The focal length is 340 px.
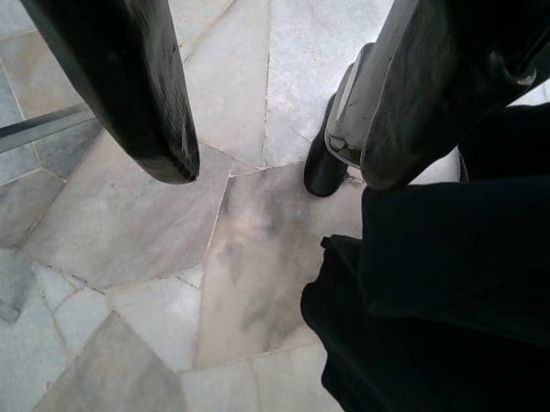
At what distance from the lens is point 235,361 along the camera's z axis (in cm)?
64.8

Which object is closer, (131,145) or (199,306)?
(131,145)

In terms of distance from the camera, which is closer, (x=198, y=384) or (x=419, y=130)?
(x=419, y=130)

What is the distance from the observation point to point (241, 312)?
642 millimetres

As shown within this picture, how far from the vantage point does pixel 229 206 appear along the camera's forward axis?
24.45 inches

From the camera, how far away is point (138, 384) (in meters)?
0.652

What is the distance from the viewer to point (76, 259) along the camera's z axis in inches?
25.00

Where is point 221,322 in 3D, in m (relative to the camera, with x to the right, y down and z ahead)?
(-0.097, 0.204, 0.644)

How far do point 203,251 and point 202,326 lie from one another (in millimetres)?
143

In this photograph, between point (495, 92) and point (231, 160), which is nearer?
point (495, 92)

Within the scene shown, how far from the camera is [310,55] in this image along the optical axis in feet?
1.983

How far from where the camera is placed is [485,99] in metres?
0.063

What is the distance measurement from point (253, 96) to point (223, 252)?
11.26 inches

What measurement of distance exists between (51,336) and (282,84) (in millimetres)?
640

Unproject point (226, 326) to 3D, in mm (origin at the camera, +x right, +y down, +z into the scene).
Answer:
(-88, 212, 644)

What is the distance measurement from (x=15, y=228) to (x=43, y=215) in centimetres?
6.0

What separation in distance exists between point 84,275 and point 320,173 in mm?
473

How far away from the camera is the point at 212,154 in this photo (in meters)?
0.614

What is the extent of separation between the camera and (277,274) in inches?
24.78

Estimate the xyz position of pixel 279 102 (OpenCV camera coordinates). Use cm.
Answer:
(1.2, -19.7, 60.5)

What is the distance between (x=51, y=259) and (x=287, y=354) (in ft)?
1.559
